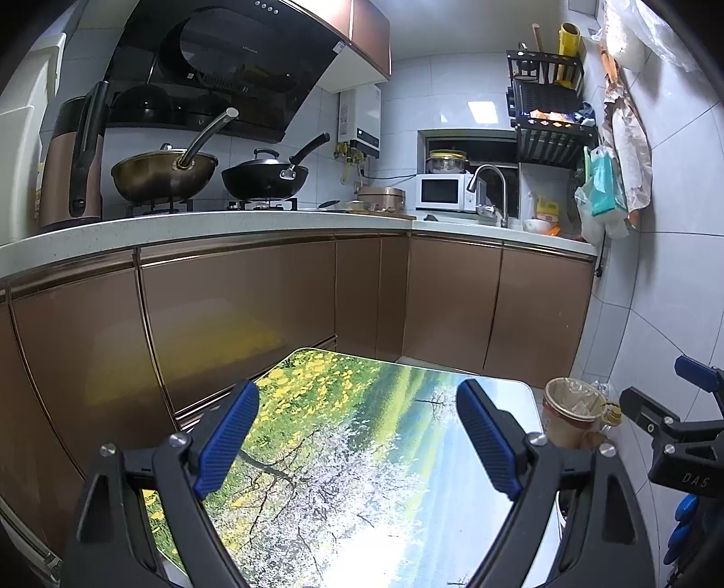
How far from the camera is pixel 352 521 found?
0.259 metres

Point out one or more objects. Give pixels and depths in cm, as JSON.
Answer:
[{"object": "white counter", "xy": [272, 221], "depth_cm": 58.3}, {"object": "microwave", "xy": [445, 192], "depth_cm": 163.5}, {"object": "low table", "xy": [343, 452], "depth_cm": 37.8}, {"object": "bucket", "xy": [569, 413], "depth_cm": 65.0}]

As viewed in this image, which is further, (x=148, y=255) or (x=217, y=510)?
(x=148, y=255)

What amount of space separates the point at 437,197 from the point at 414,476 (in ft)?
5.587

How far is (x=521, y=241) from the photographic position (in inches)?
40.23

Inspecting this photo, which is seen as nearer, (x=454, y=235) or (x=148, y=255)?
(x=148, y=255)

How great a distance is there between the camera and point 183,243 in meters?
0.418

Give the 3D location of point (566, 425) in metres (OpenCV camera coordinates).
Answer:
(0.686, 0.398, 0.662)

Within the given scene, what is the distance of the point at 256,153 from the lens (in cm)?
84.2

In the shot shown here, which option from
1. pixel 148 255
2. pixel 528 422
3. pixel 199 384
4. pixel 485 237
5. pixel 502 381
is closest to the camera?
pixel 148 255

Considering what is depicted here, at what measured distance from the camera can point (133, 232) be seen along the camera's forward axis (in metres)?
0.325

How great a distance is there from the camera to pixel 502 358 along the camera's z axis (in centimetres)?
118.4

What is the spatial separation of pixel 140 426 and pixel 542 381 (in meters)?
1.501

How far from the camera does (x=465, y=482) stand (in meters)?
0.309

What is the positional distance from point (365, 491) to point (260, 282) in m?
0.478

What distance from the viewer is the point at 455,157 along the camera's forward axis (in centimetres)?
156.4

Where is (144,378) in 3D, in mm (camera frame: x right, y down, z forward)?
(-387, 134, 382)

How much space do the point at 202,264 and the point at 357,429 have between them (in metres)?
0.408
